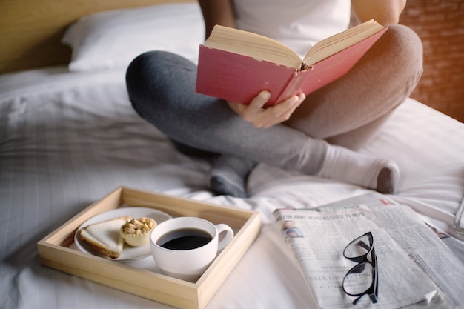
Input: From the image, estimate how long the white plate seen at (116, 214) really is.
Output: around 0.158 metres
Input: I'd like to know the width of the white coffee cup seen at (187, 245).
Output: Approximately 0.117 metres.
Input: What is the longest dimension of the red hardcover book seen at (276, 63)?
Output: It's 0.299 metres long.
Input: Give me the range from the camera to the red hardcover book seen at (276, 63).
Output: Close to 1.005 metres.
